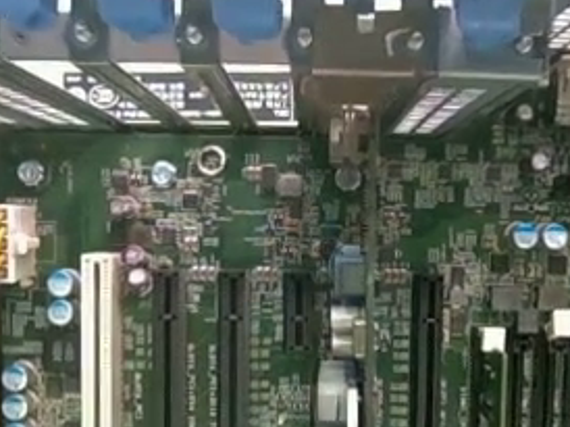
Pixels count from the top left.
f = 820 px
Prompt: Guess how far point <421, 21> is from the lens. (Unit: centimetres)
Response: 15.3 centimetres

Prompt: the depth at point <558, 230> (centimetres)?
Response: 25.2 centimetres

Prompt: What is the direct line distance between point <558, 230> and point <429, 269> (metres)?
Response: 0.042 metres

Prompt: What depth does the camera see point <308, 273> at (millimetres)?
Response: 260 millimetres

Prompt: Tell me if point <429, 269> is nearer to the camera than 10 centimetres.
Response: no

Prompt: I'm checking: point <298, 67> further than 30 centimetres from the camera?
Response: no

